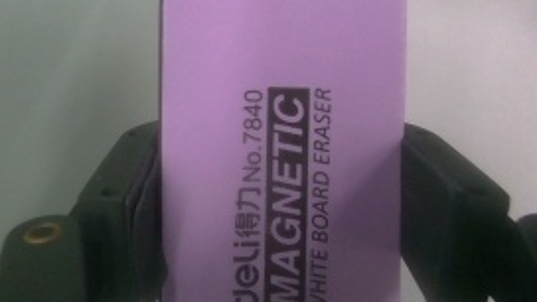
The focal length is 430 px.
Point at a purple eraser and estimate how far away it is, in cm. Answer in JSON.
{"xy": [283, 93], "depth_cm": 7.9}
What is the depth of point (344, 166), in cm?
8.0
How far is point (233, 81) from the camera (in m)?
0.078
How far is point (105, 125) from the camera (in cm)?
18.6
